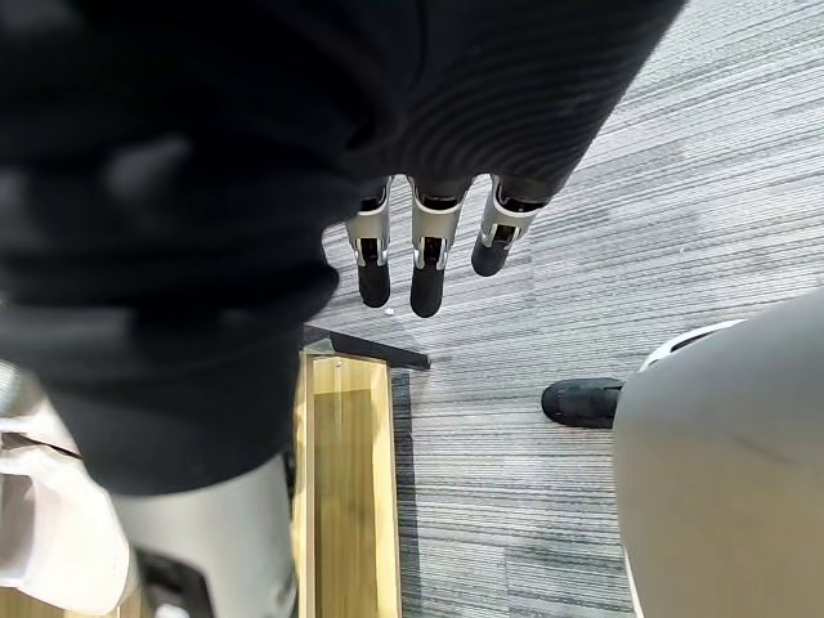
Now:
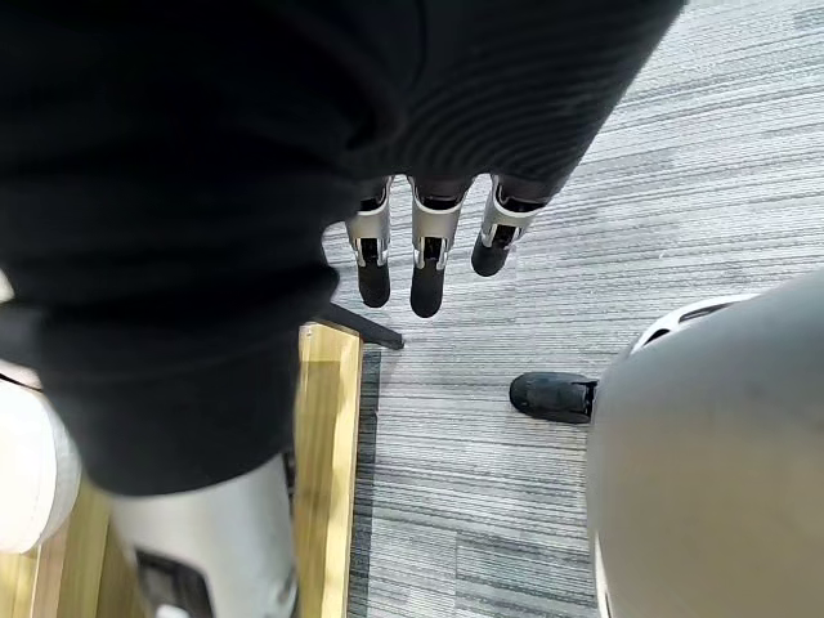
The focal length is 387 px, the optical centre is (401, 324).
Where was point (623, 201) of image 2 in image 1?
[636, 199]
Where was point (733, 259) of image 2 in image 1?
[758, 245]
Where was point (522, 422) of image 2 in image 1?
[557, 432]
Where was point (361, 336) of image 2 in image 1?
[388, 363]
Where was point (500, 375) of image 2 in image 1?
[530, 386]
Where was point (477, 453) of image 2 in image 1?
[515, 467]
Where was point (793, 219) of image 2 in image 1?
[817, 197]
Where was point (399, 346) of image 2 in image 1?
[426, 367]
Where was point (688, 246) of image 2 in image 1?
[709, 237]
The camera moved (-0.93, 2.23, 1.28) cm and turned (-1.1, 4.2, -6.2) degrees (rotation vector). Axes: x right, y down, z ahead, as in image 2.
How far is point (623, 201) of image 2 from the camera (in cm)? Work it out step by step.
Match in image 1: (636, 199)
Lens distortion: small
With the camera's turn undone = (636, 199) rotated by (1.1, -4.2, 6.2) degrees = (612, 220)
Disparity in y = 220 - 201 = 19 px
Pixels from centre = 220 - 324 = -104 px
Depth = (focal length × move down - pixels from centre × move ahead) / disparity = (387 × 2.23 - (-104) × 1.28) / 19 = (863.01 - (-133.12)) / 19 = 996.13 / 19 = 52.4 cm
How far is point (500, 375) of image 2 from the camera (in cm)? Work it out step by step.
Match in image 1: (530, 386)
Lens distortion: small
With the camera's turn undone = (530, 386) rotated by (1.1, -4.2, 6.2) degrees = (492, 389)
Disparity in y = 389 - 375 = 14 px
Pixels from centre = 389 - 324 = 65 px
Depth = (focal length × move down - pixels from centre × move ahead) / disparity = (387 × 2.23 - 65 × 1.28) / 14 = (863.01 - 83.2) / 14 = 779.81 / 14 = 55.7 cm
